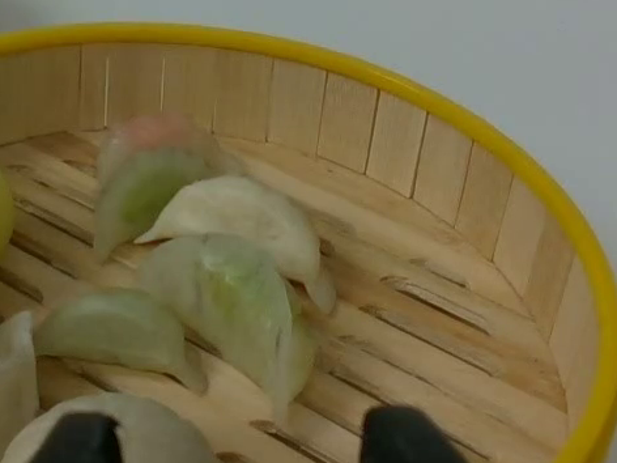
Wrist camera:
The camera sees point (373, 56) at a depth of 51 centimetres.
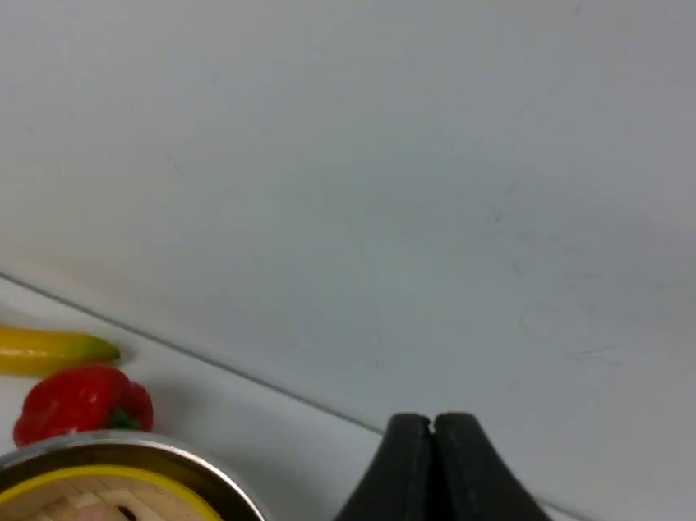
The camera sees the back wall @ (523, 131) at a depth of 33 centimetres.
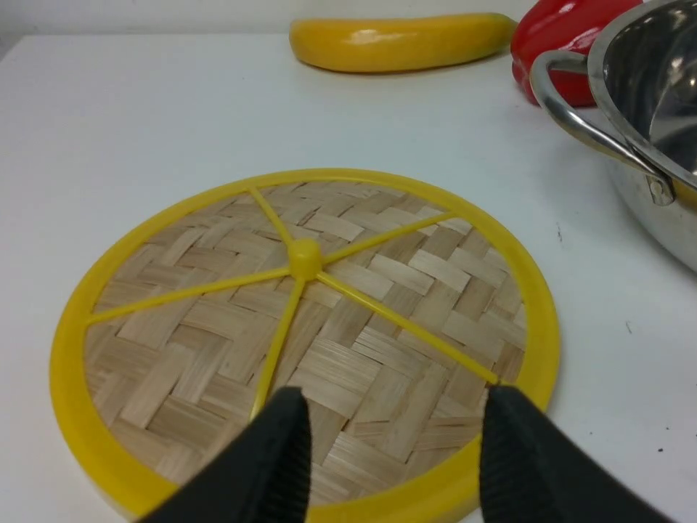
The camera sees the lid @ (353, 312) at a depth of 27 centimetres.
